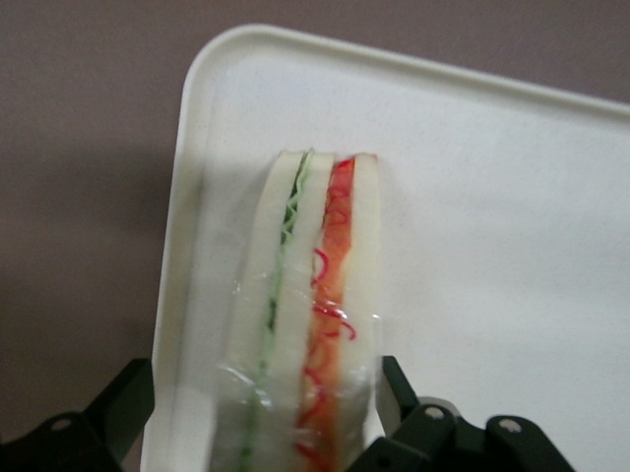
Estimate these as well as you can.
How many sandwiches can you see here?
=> There is one sandwich.
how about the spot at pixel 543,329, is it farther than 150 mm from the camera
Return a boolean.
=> true
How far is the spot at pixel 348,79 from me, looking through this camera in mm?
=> 178
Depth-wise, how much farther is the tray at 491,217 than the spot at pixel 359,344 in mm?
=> 61
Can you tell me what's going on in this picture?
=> A wrapped sandwich with green and red-orange fillings lies on a white tray on a brownish surface, with the black jaws of a gripper on either side of it.
